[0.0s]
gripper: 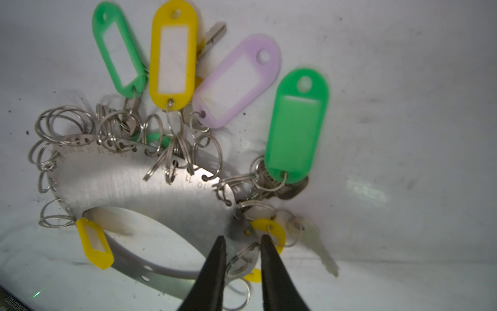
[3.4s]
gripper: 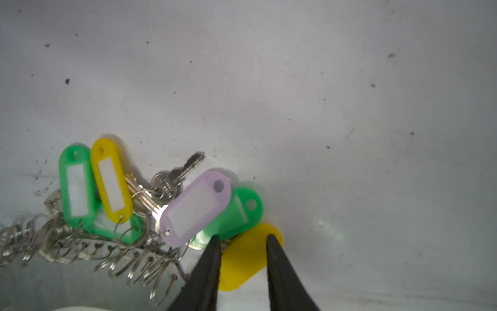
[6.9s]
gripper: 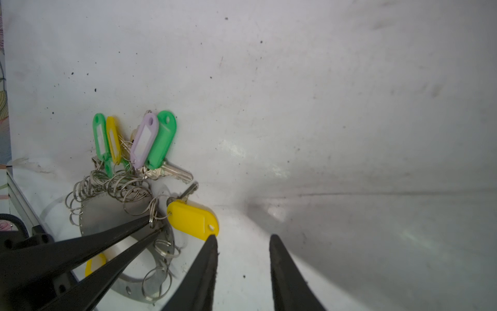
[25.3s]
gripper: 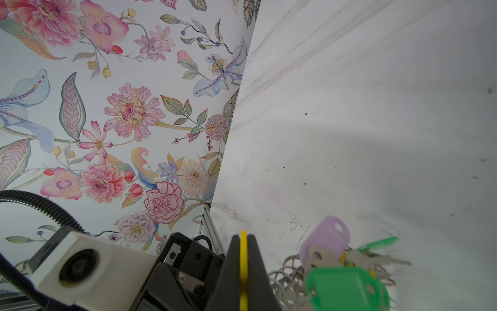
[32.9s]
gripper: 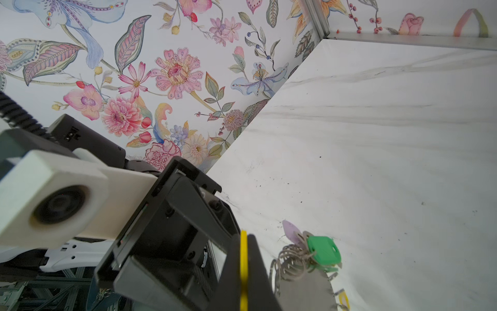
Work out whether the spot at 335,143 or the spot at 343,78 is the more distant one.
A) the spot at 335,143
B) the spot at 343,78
B
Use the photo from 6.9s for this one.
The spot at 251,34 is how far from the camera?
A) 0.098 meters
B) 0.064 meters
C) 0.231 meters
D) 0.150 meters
A
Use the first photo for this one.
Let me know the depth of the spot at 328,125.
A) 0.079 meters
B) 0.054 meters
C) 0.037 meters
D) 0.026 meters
A
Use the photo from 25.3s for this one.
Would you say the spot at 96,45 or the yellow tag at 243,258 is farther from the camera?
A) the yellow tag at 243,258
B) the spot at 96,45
B
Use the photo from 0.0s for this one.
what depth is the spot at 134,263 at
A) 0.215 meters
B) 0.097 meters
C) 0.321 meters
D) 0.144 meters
D
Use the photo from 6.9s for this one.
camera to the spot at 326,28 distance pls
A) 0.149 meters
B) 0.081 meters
B
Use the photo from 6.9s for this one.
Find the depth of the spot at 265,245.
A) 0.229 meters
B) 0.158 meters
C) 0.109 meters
C
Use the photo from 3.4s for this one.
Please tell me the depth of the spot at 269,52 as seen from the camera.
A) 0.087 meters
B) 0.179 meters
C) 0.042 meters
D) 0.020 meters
A
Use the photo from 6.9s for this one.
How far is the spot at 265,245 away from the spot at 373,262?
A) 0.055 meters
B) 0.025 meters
A
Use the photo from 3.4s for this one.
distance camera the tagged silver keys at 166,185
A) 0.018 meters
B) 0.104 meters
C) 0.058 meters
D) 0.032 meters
B
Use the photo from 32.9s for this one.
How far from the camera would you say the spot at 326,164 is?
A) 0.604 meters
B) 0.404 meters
B
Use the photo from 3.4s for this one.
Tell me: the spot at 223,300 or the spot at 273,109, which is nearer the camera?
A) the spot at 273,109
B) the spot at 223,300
A
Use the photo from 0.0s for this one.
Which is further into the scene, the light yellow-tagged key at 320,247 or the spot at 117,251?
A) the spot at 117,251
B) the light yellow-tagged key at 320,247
A
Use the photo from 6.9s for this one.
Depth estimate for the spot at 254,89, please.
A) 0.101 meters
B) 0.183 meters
A
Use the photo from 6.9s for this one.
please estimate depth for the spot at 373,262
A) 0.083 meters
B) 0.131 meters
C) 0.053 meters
A
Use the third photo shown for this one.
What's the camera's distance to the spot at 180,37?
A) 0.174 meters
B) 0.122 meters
B
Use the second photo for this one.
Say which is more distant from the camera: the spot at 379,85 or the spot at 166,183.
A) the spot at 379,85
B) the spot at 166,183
B
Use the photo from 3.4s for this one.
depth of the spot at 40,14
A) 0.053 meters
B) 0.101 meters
B
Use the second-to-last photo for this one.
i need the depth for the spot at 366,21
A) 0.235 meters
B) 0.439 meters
A
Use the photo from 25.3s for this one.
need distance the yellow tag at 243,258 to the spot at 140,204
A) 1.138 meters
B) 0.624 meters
B
